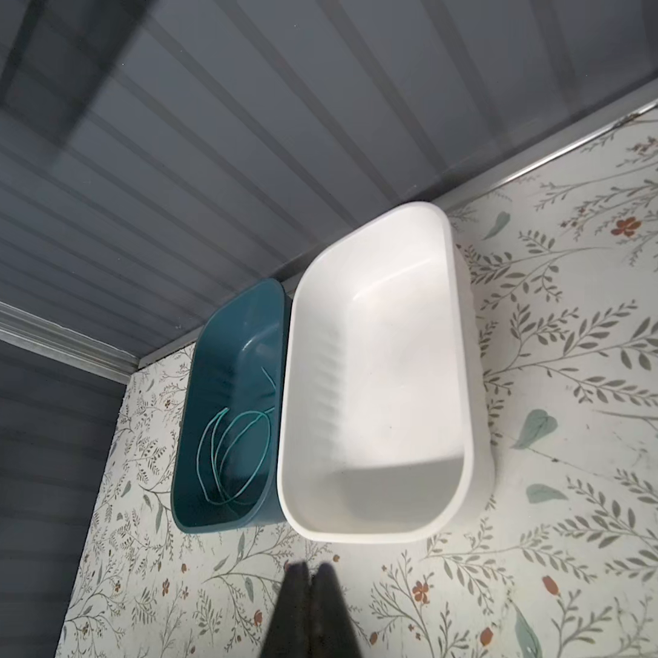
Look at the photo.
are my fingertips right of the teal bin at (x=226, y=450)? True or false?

True

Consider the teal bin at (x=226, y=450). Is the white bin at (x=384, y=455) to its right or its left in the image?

Right

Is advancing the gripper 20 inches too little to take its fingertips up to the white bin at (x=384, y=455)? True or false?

False

